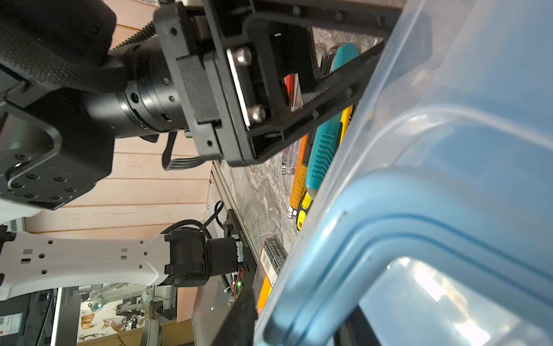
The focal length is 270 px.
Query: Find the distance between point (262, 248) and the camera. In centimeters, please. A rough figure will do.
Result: Roughly 47 centimeters.
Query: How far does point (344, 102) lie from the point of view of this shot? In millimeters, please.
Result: The depth is 102 millimeters.
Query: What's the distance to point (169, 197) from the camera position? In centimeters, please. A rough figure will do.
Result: 78 centimeters.
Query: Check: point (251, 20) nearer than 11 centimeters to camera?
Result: Yes.
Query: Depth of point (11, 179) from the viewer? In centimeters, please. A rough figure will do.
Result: It's 18 centimeters away.
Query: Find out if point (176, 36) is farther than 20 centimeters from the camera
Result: No.
